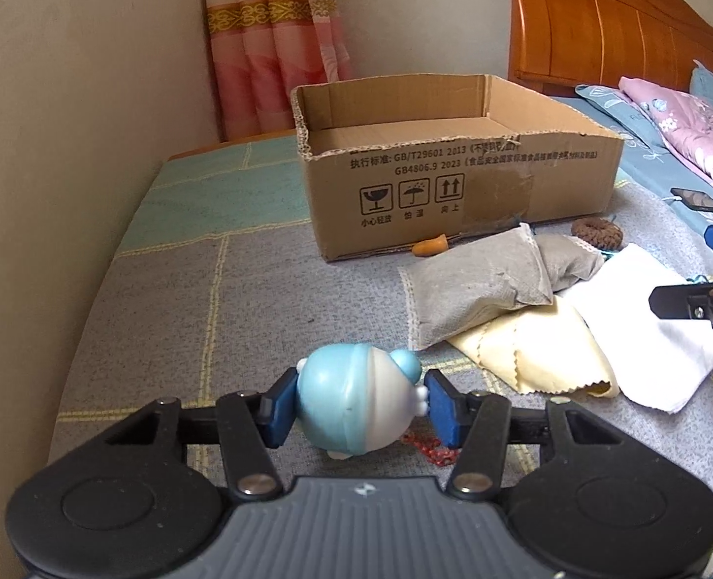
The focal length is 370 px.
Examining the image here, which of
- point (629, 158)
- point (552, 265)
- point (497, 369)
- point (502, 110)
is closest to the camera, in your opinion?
point (497, 369)

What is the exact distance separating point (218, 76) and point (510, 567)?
0.880 m

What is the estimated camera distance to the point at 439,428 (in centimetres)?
11.2

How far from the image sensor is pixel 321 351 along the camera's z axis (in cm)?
13.4

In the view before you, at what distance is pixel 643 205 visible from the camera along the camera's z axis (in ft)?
0.919

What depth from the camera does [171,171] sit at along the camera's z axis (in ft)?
1.292

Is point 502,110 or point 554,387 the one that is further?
point 502,110

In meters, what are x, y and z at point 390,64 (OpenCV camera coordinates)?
(0.112, -0.759, 1.071)

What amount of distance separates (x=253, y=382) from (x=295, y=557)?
14.7cm

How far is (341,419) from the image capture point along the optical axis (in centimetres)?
11.8

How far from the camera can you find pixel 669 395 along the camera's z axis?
0.444 feet

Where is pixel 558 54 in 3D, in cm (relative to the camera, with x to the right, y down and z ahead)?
(67.5, -79.3, 90.7)

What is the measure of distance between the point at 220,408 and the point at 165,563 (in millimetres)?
56

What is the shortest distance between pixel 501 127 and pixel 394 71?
2.899 feet

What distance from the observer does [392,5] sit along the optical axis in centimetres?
93.0

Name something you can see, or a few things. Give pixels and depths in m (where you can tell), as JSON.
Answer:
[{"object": "yellow cloth", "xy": [536, 353], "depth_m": 0.158}, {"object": "red bead bracelet", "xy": [431, 449]}, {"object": "open cardboard box", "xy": [458, 166], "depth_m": 0.212}, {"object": "brown hair tie", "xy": [597, 231]}]

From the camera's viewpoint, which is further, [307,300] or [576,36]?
[576,36]

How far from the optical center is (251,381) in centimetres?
18.2
